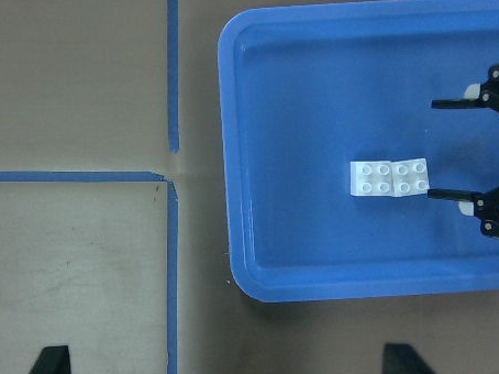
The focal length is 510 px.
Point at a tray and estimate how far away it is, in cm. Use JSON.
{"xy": [231, 176], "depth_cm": 46.0}
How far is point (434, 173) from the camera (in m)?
0.49
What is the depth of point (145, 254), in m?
0.49
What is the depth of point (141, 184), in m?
0.49
